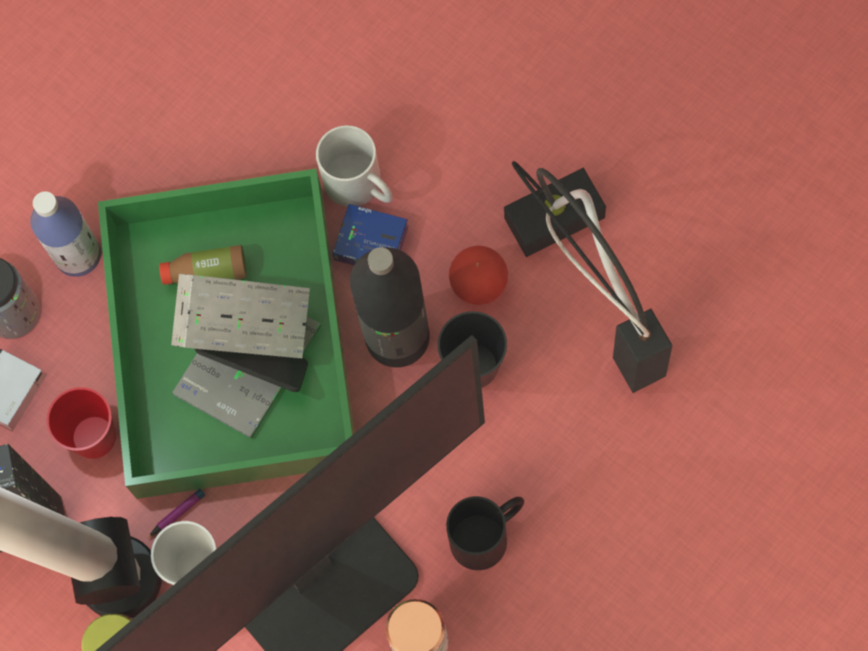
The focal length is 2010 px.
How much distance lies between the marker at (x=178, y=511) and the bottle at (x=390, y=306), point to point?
Approximately 43 centimeters.
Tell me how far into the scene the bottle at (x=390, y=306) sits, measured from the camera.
Approximately 249 centimeters.
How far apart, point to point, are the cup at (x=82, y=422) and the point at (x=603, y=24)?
Approximately 92 centimeters.
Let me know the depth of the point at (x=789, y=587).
Approximately 260 centimeters.
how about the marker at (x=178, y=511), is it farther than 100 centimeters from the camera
Yep.
